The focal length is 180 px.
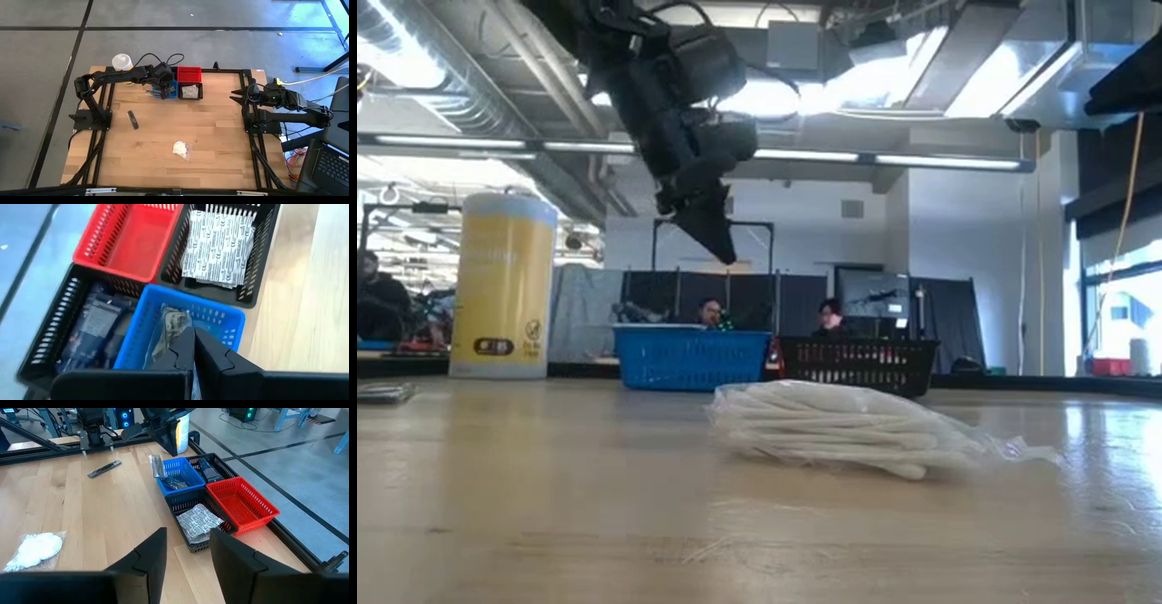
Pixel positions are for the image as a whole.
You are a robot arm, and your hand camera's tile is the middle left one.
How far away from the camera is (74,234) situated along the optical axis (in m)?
1.344

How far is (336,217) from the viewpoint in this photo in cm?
24.8

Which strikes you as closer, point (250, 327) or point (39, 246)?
point (250, 327)

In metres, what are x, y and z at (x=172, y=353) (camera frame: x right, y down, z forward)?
(-0.002, 0.020, 0.069)

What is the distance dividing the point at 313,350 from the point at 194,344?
0.209m

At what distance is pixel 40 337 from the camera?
209mm

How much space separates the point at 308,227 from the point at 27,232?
6.153 feet

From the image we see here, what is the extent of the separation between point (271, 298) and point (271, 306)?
0.039ft

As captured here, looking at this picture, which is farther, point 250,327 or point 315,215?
point 315,215

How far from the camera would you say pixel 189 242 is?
9.16 inches

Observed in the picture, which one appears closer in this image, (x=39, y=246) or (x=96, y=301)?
(x=96, y=301)

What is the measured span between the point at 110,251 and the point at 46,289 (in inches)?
50.70

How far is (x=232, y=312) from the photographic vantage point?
0.181 m

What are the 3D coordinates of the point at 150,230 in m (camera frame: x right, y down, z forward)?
(-0.040, -0.117, 0.280)

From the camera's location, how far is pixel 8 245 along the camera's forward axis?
140.3 cm

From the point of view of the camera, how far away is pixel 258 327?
0.227 metres

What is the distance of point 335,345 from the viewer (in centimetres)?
21.0

